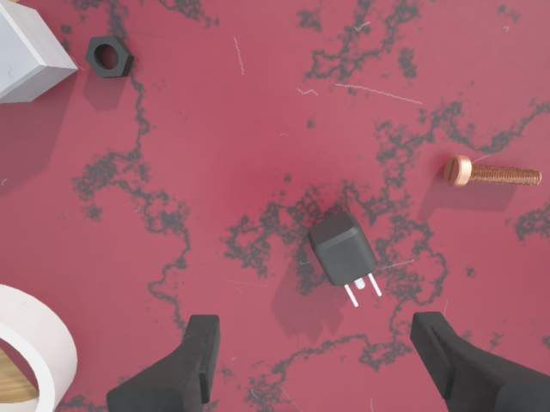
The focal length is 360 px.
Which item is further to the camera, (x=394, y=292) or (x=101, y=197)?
(x=394, y=292)

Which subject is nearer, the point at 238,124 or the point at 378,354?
the point at 238,124

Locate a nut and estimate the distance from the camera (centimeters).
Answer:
[97,57], 15.7 centimeters

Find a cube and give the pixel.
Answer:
[28,55]

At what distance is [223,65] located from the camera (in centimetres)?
16.4

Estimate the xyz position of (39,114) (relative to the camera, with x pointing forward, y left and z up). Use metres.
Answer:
(0.168, 0.109, 0.043)

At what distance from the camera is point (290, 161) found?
17.9 centimetres

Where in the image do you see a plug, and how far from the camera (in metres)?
(343, 251), 0.164 metres

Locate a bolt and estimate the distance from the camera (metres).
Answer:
(466, 172), 0.168 metres

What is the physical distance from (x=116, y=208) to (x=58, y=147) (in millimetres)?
39

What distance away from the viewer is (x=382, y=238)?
0.637 feet

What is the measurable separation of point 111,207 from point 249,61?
0.099 m

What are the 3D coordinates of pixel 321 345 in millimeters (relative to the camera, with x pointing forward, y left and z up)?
(214, -28, -83)

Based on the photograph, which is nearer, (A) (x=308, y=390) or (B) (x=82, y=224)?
(B) (x=82, y=224)

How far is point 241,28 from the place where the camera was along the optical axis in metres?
0.160

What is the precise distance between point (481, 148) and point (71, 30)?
0.199 m

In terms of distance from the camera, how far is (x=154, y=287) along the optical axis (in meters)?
0.198

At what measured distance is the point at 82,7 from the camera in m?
0.155

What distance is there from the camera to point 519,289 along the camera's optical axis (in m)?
0.207

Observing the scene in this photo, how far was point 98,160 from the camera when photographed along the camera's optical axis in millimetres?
176
